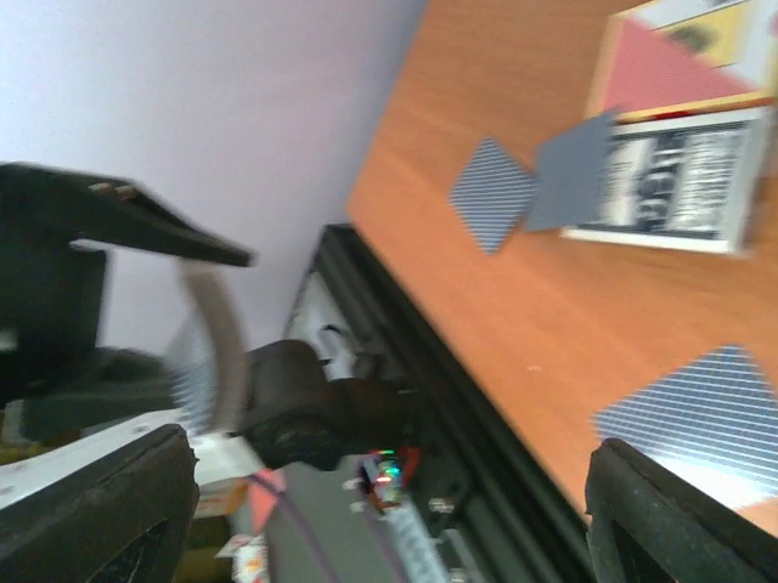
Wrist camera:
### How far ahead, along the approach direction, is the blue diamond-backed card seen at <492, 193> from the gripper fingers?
290 mm.

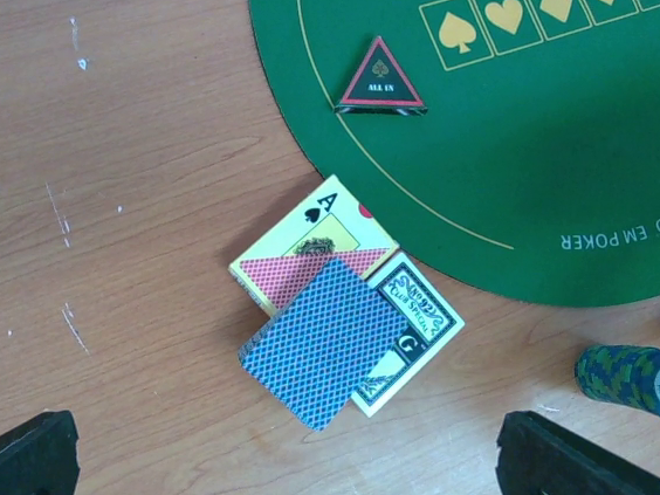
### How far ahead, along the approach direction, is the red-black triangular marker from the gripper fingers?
276 mm.

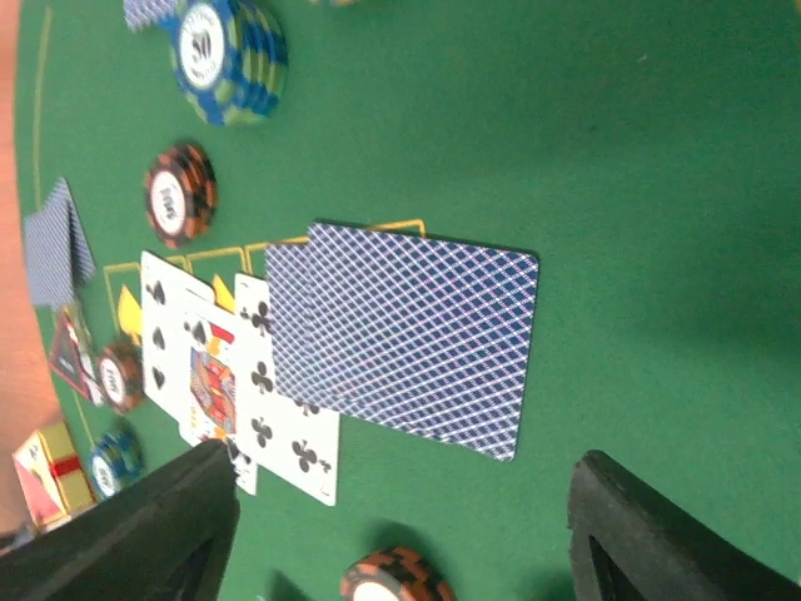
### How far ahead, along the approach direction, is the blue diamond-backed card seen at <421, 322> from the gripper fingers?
64 mm.

